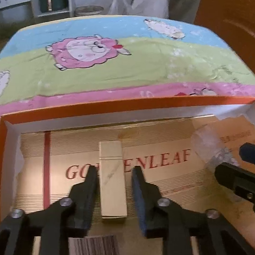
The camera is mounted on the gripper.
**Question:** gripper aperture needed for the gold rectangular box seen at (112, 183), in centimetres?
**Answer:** 1.8 centimetres

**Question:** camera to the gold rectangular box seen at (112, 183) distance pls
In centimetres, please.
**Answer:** 10.8 centimetres

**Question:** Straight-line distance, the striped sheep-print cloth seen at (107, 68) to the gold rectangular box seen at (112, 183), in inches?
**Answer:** 6.1 inches

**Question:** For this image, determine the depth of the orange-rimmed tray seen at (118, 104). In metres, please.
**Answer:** 0.135 metres

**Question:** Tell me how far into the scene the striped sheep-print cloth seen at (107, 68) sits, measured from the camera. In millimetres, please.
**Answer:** 209 millimetres

